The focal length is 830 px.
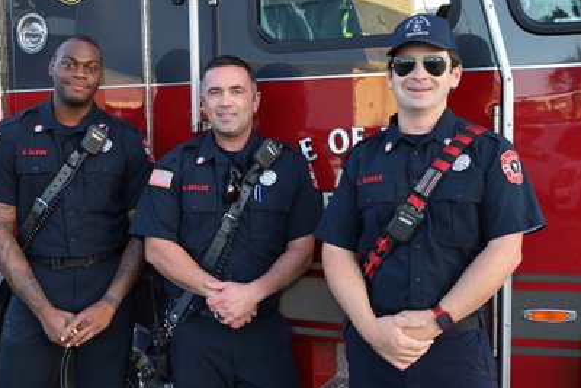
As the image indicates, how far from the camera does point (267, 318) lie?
9.07 feet

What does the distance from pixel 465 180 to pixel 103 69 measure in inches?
65.1

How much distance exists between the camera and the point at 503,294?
277cm

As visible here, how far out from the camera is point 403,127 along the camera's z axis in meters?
2.37

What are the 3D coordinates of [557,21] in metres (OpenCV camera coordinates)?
(0.88, -0.57, 2.81)

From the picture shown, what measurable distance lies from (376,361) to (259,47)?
1260 mm

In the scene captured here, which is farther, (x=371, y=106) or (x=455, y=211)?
(x=371, y=106)

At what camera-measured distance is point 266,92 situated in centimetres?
302

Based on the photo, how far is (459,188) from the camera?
7.39ft

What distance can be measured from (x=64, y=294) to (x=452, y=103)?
150 cm

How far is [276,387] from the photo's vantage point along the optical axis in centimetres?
272

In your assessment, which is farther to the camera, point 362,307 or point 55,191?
point 55,191

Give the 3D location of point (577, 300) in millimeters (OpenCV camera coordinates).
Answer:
(938, 348, 2767)

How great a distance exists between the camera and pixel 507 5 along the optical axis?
2.77 meters

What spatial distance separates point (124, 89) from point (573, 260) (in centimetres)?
177

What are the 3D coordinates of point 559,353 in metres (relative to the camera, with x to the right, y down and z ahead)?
(0.89, 0.53, 2.79)

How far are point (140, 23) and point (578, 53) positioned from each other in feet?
5.18

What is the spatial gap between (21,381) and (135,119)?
1.09 m

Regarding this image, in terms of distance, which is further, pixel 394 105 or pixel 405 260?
pixel 394 105

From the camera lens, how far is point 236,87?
2.68 m

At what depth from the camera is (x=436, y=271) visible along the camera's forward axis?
226 cm
